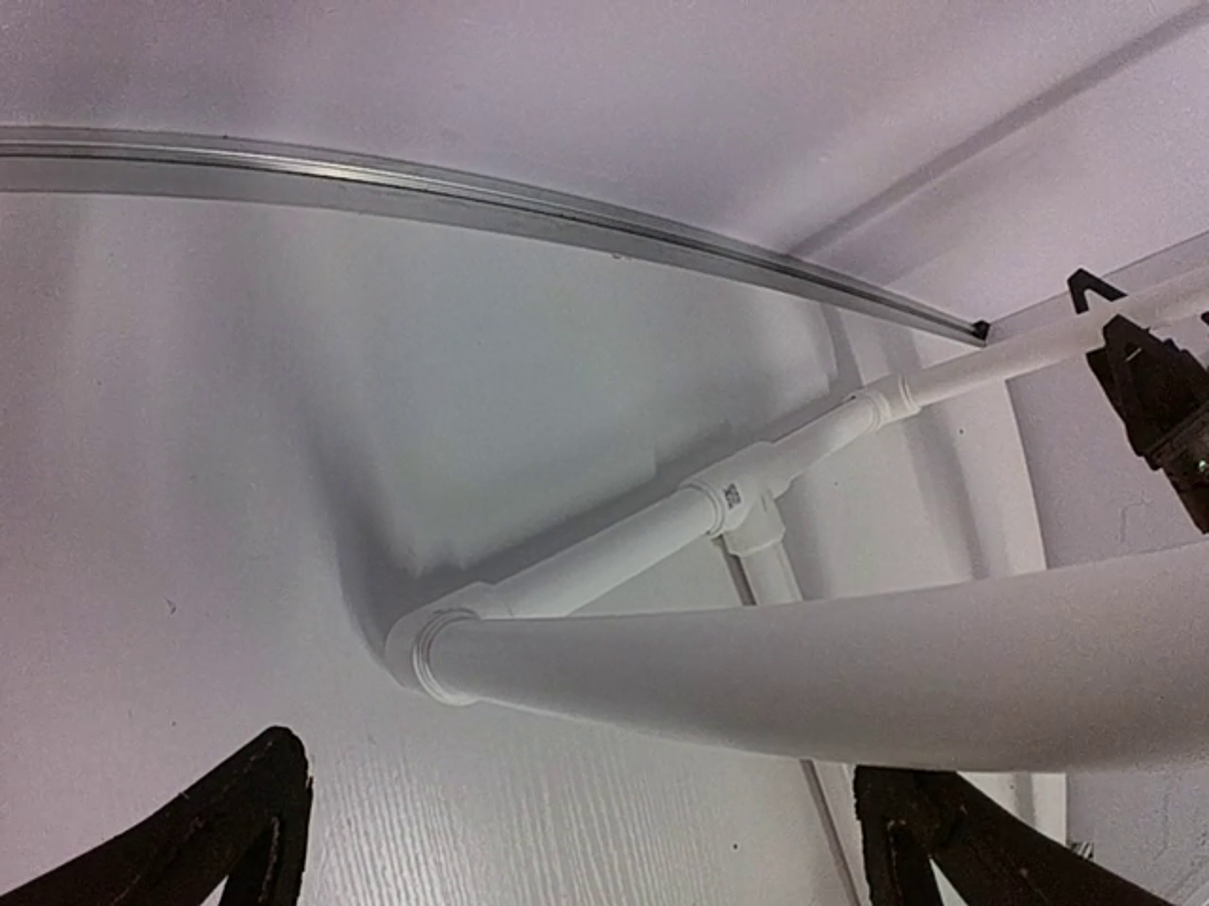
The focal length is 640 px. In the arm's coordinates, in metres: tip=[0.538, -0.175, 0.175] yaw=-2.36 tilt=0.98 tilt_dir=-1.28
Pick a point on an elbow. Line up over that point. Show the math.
Elbow: at (431, 654)
Where the gripper would land: (344, 709)
Gap right in the image ~ 0.018 m
Gap up in the image ~ 0.023 m
Image right, in the arm's axes = (cos(yaw), sin(yaw)) = (cos(-2.36), sin(-2.36)) = (-0.710, -0.704)
Image up, in the arm's axes = (-sin(yaw), cos(yaw)) = (0.704, -0.710)
Move = gap right * image right + gap up * image up = 0.018 * (-0.710, -0.704) + 0.023 * (0.704, -0.710) = (0.003, -0.029) m
Target = tip + move = (0.538, -0.175) + (0.003, -0.029) = (0.541, -0.204) m
Distance to move = sqrt(0.003**2 + (-0.029)**2) = 0.029 m
Already lined up (within 0.02 m)? 0.029 >= 0.02, so no
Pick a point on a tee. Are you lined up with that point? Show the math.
Tee: at (747, 501)
Where the gripper would land: (344, 709)
Gap right in the image ~ 0.187 m
Gap up in the image ~ 0.106 m
Image right, in the arm's axes = (cos(yaw), sin(yaw)) = (cos(-2.36), sin(-2.36)) = (-0.710, -0.704)
Image up, in the arm's axes = (-sin(yaw), cos(yaw)) = (0.704, -0.710)
Move = gap right * image right + gap up * image up = 0.187 * (-0.710, -0.704) + 0.106 * (0.704, -0.710) = (-0.058, -0.207) m
Target = tip + move = (0.538, -0.175) + (-0.058, -0.207) = (0.480, -0.382) m
Distance to move = sqrt((-0.058)**2 + (-0.207)**2) = 0.215 m
Lined up (within 0.02 m)? 0.215 >= 0.02, so no
